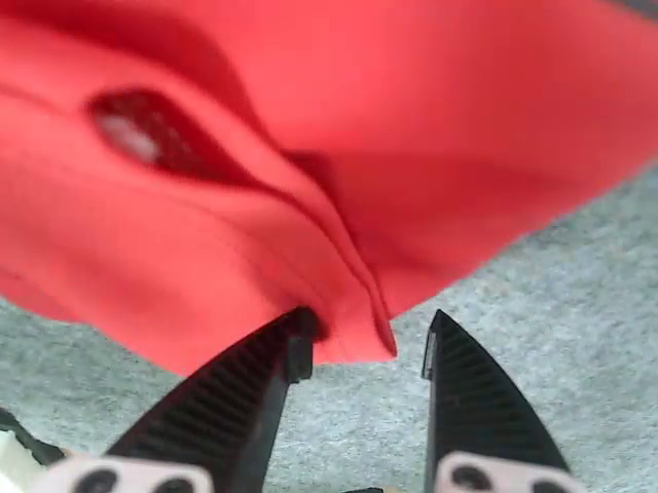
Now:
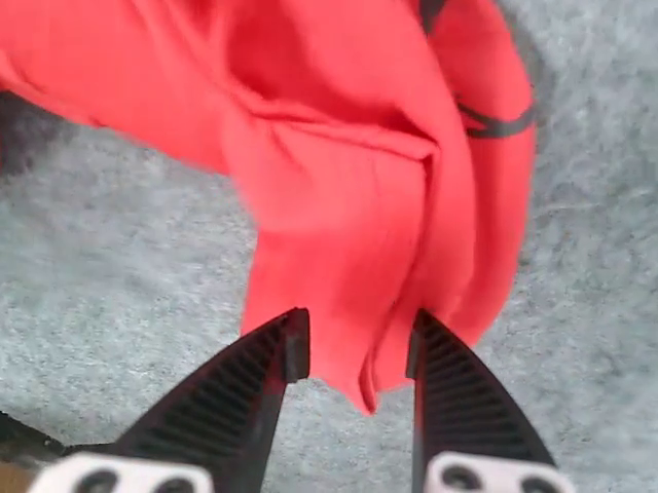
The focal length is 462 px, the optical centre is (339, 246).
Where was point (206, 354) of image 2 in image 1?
[409, 411]
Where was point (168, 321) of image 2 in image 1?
[364, 394]
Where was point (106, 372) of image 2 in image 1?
[305, 449]
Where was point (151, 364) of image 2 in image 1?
[351, 432]
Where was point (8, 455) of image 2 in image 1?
out of view
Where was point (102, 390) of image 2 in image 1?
[303, 464]
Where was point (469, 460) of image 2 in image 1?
on the gripper
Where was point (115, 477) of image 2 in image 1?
on the gripper
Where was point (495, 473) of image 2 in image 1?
on the gripper
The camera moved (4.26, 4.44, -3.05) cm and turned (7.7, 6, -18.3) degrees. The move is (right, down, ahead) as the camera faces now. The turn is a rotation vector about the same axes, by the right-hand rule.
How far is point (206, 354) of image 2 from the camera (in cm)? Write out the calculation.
Match in image 1: (409, 411)
Lens distortion: small
With the camera's turn undone = (409, 411) rotated by (-7.7, -6, 18.3) degrees = (295, 490)
Shift in y = 490 - 354 = 136 px
Pixels from centre = 490 - 246 = 244 px
Depth = (focal length · move down - pixels from centre · move ahead) / shift = (462 · 4.44 - 244 · (-3.05)) / 136 = (2051.28 - (-744.2)) / 136 = 2795.48 / 136 = 20.6 cm
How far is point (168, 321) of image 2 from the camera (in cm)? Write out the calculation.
Match in image 1: (364, 394)
Lens distortion: small
With the camera's turn undone = (364, 394) rotated by (-7.7, -6, 18.3) degrees = (255, 458)
Shift in y = 458 - 321 = 137 px
Pixels from centre = 458 - 246 = 212 px
Depth = (focal length · move down - pixels from centre · move ahead) / shift = (462 · 4.44 - 212 · (-3.05)) / 137 = (2051.28 - (-646.6)) / 137 = 2697.88 / 137 = 19.7 cm
